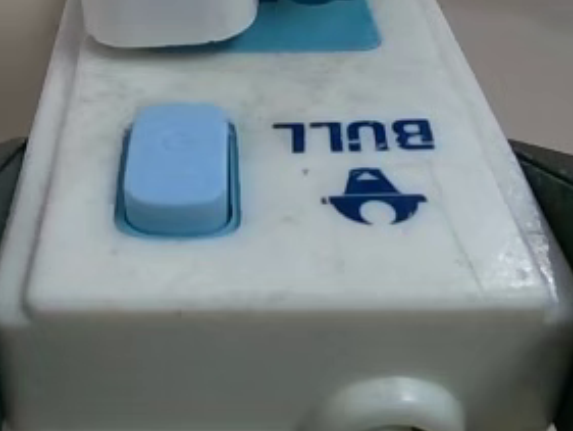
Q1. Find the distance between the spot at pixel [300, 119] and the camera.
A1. Its depth is about 97 mm.

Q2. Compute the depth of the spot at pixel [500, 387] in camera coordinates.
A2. It's 86 mm away.

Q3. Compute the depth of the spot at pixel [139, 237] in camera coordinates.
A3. Roughly 82 mm from the viewpoint.

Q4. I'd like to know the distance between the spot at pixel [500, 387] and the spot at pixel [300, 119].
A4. About 36 mm.

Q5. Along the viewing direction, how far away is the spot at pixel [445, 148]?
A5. I'd estimate 95 mm.

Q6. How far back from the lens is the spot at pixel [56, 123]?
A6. Around 96 mm.

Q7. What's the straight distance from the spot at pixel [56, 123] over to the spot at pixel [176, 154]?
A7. About 20 mm, straight-line.

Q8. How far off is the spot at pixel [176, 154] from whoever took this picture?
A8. Approximately 86 mm.

